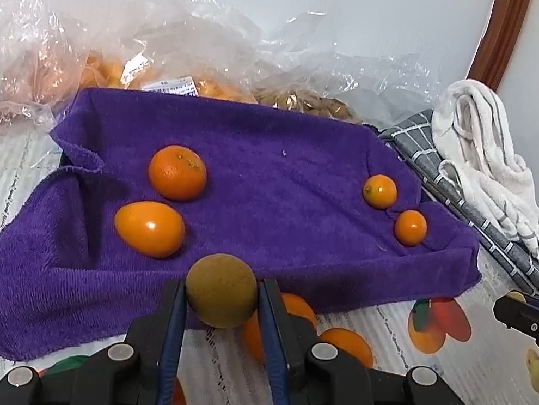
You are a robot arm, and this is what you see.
Operator: The smooth oval fruit near (151, 227) — real length? In m, please.
Robot: Around 0.042 metres.
Operator: More than 0.067 metres wide: is that true of the smooth oval fruit near (151, 227)? (Y/N)
Robot: N.
Operator: Which of the large orange mandarin near (176, 170) and the smooth oval fruit near (151, 227) is at the front, depth-wise?
Robot: The smooth oval fruit.
Operator: Please tell me the depth of the purple cloth near (281, 202) as seen from the camera. In m, please.
Robot: Around 0.270 metres.
